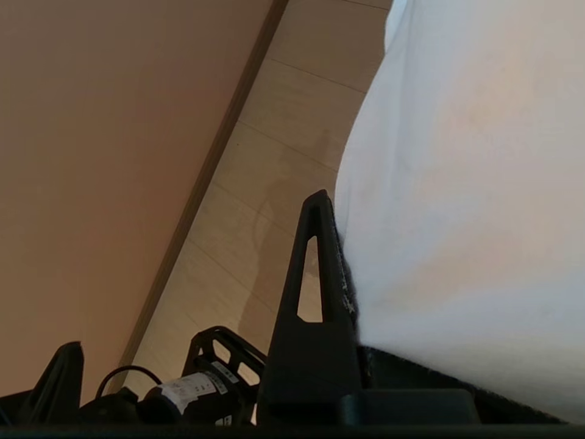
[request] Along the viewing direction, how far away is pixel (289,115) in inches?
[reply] 43.3
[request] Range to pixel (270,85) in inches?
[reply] 45.2
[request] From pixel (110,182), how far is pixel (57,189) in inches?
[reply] 4.9
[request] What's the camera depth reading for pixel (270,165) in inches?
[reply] 44.9
